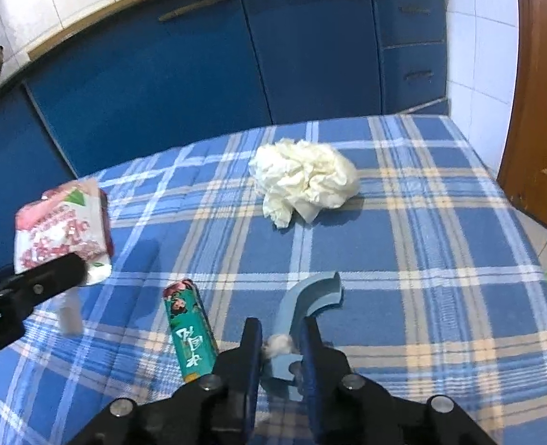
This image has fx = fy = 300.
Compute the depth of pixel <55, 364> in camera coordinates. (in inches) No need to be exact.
About 6 inches from the camera.
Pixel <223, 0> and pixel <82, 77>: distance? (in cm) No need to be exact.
Around 31 centimeters.
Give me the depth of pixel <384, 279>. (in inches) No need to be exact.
Somewhere near 6 inches.
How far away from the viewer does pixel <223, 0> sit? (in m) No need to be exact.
It's 0.47 meters away.
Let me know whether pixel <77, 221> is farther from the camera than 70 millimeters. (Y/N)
Y
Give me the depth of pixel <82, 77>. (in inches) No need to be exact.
17 inches or so.
